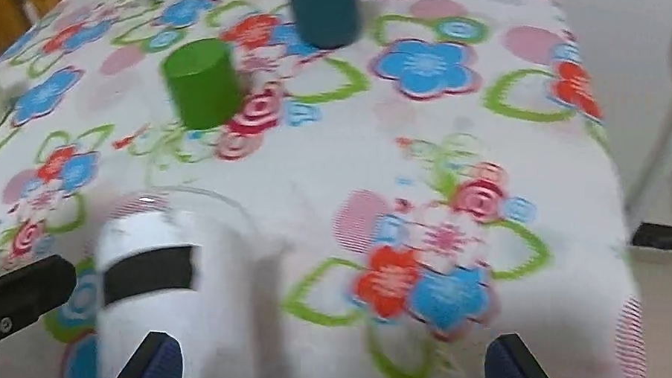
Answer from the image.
Q1. Confirm or deny: the green cup at pixel (202,83) is wider than 70 millimeters. Return a boolean.
A1. false

Q2. what depth is the flowered cloth at pixel (485,98) at
No need to be exact.
A2. Somewhere near 291 millimeters.

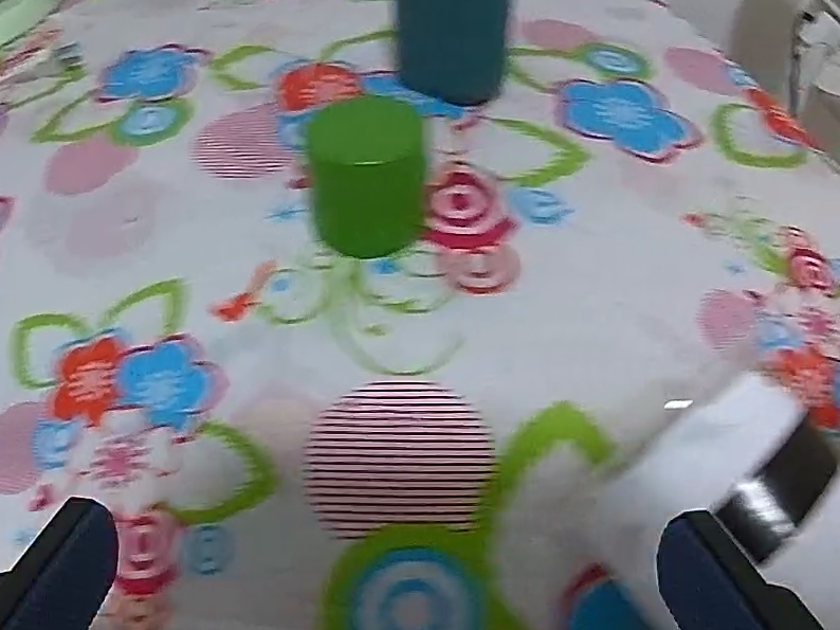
Q3. what depth is the green cup at pixel (367,179) at
No need to be exact.
A3. Somewhere near 232 millimeters.

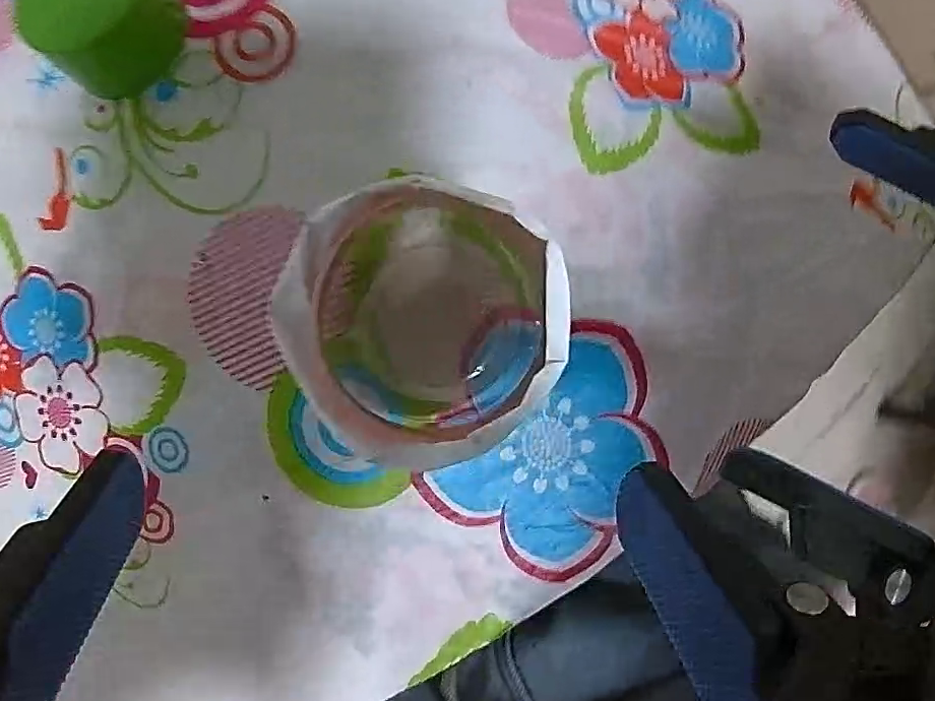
Q4. what depth is the floral tablecloth at pixel (452,5) at
No need to be exact.
A4. Somewhere near 207 millimeters.

